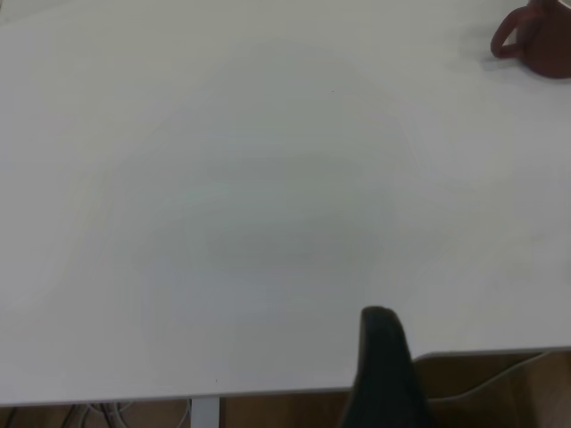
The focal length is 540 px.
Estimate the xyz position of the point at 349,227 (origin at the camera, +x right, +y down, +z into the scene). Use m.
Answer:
(0.055, 0.007, 0.517)

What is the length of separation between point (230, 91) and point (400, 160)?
0.197 metres

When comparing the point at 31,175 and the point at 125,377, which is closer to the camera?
the point at 125,377

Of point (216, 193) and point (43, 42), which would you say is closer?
point (216, 193)

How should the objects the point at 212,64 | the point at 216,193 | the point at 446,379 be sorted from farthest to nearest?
the point at 446,379
the point at 212,64
the point at 216,193

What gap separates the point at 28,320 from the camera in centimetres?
49.7

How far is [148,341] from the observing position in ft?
1.583

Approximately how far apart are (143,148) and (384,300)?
0.289 m

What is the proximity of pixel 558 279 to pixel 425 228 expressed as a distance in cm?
12.1

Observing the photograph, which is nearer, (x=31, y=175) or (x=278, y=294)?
(x=278, y=294)

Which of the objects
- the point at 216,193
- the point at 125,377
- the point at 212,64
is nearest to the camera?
the point at 125,377

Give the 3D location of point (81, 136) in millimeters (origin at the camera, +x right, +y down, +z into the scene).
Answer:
(-220, -88, 576)

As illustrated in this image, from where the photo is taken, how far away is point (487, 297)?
0.483 m

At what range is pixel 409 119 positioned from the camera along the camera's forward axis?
564mm

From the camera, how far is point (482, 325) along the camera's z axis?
47.3 centimetres

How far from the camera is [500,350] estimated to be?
0.465 m

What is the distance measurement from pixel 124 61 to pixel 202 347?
1.111ft

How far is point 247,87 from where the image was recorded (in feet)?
1.943

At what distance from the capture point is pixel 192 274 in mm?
506

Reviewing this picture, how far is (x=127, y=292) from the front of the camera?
50.2 centimetres

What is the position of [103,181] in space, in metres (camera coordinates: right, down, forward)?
(-0.190, -0.039, 0.552)

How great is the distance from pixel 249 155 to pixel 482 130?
0.236 metres

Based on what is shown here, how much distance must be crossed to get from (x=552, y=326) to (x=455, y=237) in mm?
397
